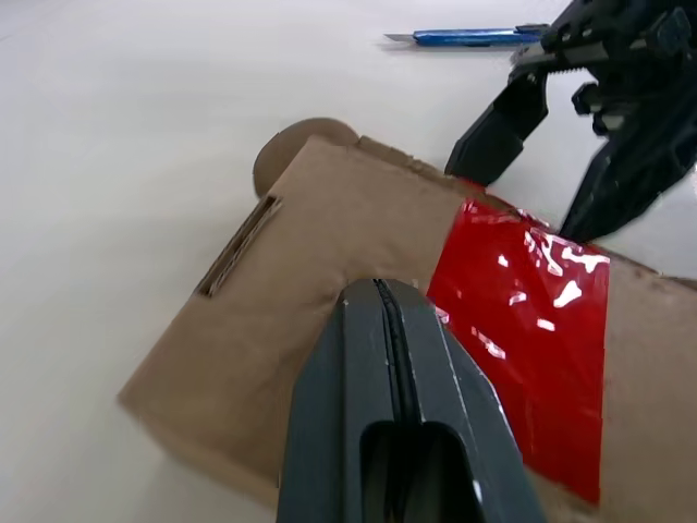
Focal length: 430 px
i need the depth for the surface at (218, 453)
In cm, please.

That's 8.2 cm.

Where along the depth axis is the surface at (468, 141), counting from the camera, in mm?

Estimated at 198 mm.

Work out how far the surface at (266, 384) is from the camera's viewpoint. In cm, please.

That's 8.9 cm.

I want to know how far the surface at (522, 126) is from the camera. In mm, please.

200 mm from the camera.

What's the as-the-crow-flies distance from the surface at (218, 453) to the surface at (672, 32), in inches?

Estimated: 7.1 in.

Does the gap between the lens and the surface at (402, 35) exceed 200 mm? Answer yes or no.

yes

